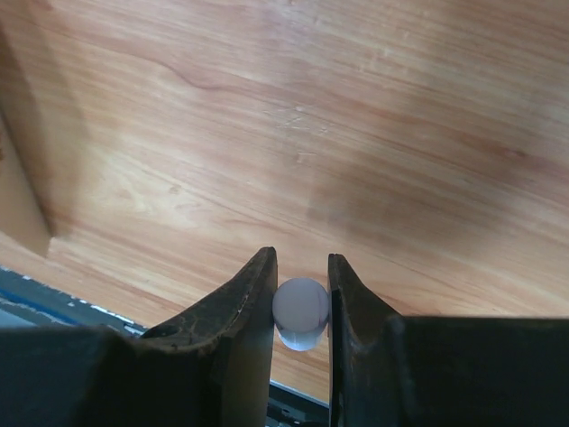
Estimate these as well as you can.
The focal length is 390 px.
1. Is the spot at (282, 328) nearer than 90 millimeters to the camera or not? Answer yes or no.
No.
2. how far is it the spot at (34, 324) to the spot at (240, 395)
467 millimeters.
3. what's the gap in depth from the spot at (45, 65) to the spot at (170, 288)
103 millimeters.
